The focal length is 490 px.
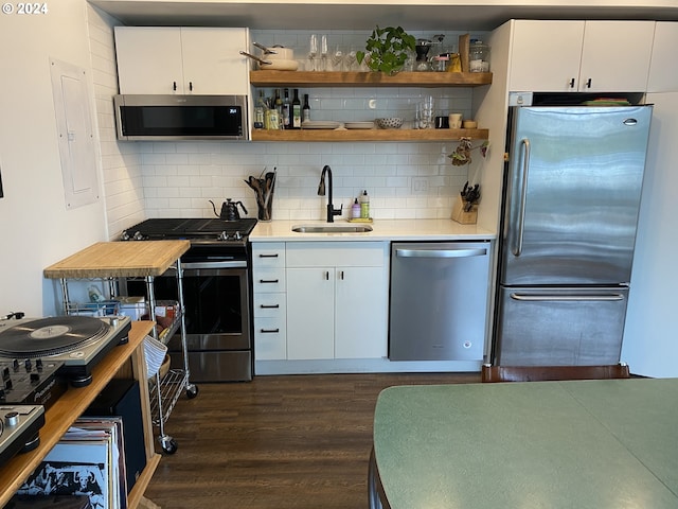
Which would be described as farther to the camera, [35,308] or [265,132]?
[265,132]

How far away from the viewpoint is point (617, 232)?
2895 mm

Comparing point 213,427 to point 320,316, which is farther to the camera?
point 320,316

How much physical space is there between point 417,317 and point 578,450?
1929 millimetres

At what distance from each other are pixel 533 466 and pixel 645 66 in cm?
273

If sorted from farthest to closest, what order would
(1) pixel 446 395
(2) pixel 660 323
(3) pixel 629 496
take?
(2) pixel 660 323, (1) pixel 446 395, (3) pixel 629 496

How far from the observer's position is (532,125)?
275 centimetres

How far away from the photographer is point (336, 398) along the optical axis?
2.91 m

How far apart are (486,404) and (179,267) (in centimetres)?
183

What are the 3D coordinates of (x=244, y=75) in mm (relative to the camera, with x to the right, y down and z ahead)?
(-580, -1092, 2975)

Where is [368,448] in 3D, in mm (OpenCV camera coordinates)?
(146, 968, 2434)

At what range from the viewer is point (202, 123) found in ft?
9.87

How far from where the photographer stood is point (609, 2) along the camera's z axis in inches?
106

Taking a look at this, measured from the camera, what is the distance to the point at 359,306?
3.07 meters

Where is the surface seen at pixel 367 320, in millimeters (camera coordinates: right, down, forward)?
(179, 422, 3096)

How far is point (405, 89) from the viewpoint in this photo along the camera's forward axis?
339 cm

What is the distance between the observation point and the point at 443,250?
2.96 meters

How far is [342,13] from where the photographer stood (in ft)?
9.37

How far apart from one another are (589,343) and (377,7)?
2.39m

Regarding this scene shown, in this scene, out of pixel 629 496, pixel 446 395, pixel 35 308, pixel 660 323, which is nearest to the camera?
pixel 629 496

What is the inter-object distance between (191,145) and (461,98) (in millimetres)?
1929

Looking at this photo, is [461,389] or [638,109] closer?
[461,389]

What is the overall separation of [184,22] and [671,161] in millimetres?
3061
